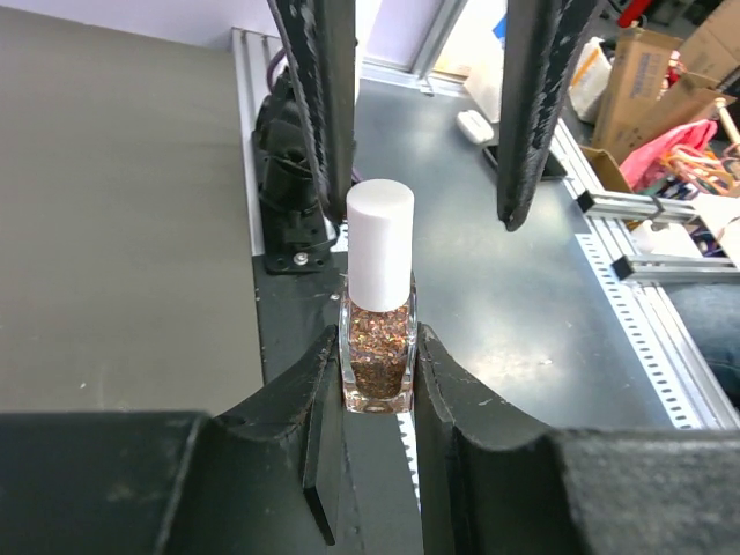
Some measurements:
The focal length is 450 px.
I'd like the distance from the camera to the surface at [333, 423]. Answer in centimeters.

about 10.8cm

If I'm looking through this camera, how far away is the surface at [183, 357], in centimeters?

about 37.4cm

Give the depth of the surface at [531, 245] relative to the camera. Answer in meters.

about 0.616m

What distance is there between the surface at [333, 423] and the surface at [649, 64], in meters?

about 3.055m

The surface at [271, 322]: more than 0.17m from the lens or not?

yes

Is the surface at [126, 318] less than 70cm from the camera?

yes

